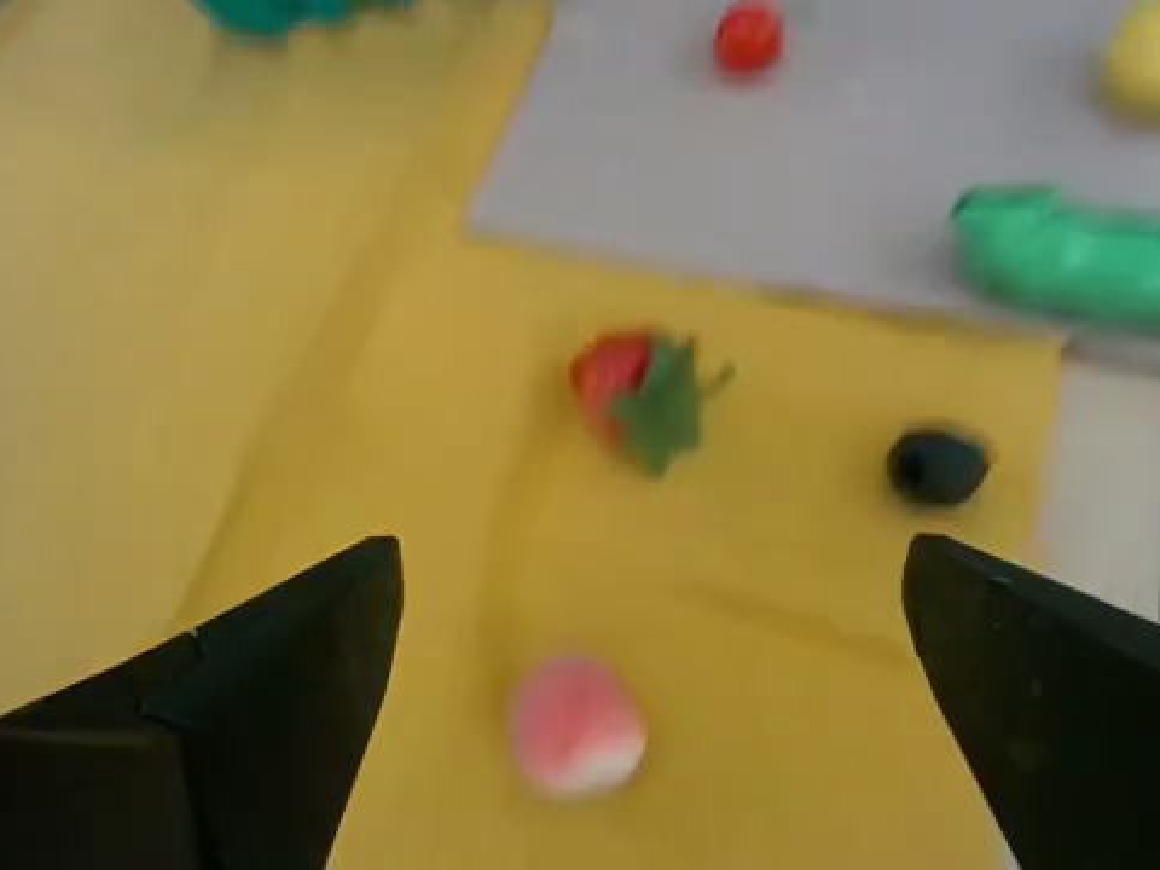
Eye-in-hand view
<question>I want to know how far the small pink round toy fruit is from the camera. In cm, please.</question>
<answer>17.2 centimetres</answer>
<question>open gripper how much for the small pink round toy fruit? In cm, please.</question>
<answer>2.9 centimetres</answer>
